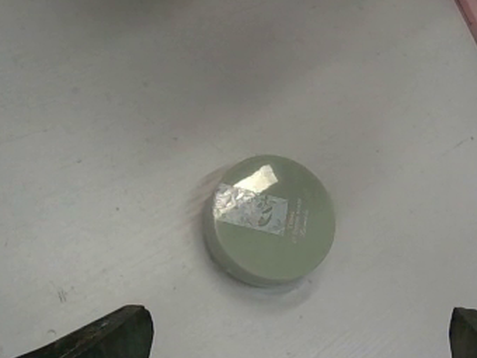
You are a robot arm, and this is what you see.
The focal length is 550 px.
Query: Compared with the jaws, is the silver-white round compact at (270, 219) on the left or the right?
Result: The silver-white round compact at (270, 219)? left.
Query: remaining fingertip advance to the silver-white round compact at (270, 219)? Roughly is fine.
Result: 14 centimetres.
